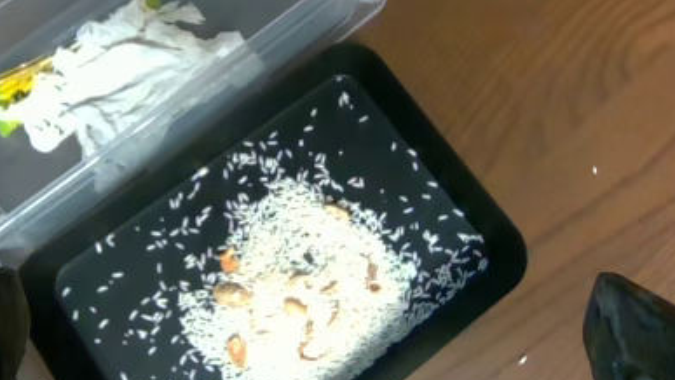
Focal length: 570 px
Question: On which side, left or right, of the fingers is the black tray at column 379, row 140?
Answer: To center on the black tray at column 379, row 140, the arm must translate right.

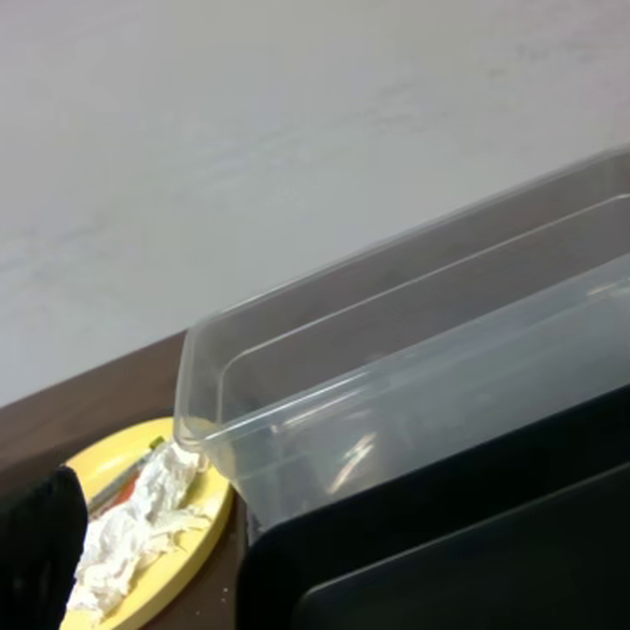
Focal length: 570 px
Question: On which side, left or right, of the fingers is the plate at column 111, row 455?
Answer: To center on the plate at column 111, row 455, the arm must translate left.

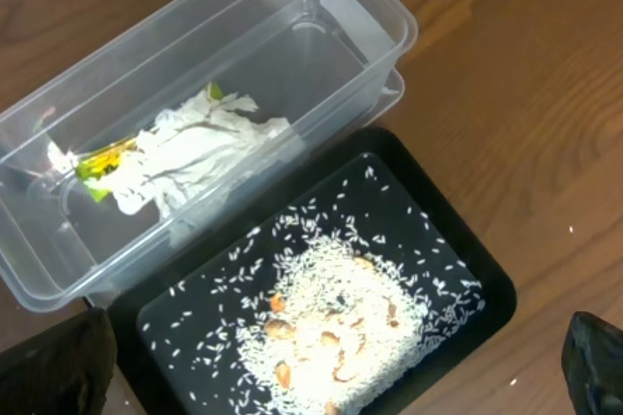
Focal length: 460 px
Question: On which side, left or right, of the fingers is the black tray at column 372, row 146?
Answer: To center on the black tray at column 372, row 146, the arm must translate right.

